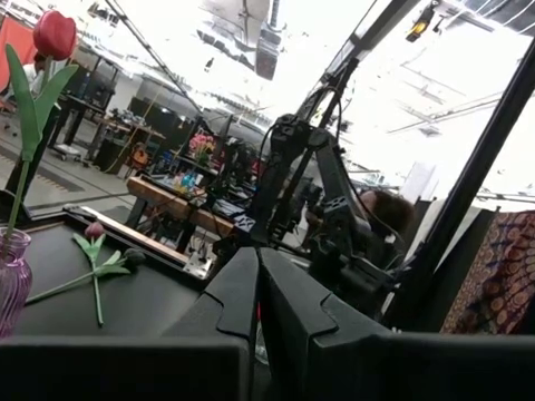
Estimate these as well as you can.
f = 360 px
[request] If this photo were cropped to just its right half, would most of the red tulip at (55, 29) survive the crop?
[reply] no
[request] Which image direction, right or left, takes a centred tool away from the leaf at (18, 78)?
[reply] right
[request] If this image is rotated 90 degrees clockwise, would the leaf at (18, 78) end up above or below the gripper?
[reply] above
